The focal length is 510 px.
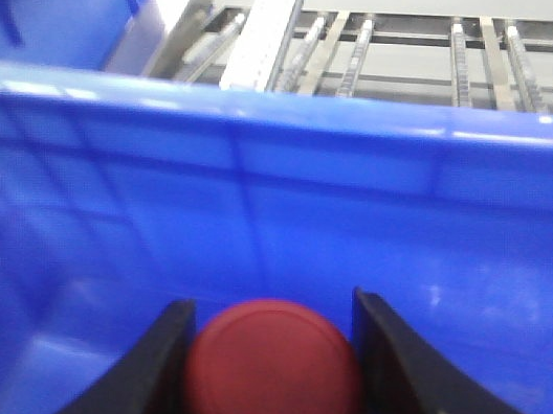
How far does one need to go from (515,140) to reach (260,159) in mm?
85

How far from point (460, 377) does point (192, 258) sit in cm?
20.0

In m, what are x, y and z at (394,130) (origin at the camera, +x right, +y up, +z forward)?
(0.038, 0.025, 0.167)

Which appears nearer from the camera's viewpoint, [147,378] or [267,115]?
[147,378]

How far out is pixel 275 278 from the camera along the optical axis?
0.858 ft

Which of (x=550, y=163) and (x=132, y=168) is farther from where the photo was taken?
(x=132, y=168)

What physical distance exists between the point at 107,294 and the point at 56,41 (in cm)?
19.6

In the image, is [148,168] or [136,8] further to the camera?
[136,8]

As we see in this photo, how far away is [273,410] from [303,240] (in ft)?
0.442

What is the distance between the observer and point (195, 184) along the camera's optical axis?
215mm

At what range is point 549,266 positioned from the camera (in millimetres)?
204

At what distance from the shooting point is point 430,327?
266 mm

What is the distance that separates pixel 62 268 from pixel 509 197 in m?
0.246

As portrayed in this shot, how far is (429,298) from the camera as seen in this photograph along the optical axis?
0.243 m

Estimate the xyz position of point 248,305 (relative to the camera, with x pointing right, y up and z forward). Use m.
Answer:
(-0.006, -0.021, 0.110)

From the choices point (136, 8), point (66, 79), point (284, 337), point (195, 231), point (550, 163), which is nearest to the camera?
point (284, 337)

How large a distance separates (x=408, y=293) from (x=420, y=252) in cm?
3.5

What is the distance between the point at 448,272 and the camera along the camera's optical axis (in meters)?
0.223

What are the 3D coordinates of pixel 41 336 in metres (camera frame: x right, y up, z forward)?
(-0.136, -0.075, 0.299)

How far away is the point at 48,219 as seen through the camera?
10.62 inches

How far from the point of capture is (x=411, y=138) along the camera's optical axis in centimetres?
16.8

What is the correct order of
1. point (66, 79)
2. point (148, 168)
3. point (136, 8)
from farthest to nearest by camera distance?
1. point (136, 8)
2. point (148, 168)
3. point (66, 79)

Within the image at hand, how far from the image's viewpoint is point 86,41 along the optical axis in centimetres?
41.4
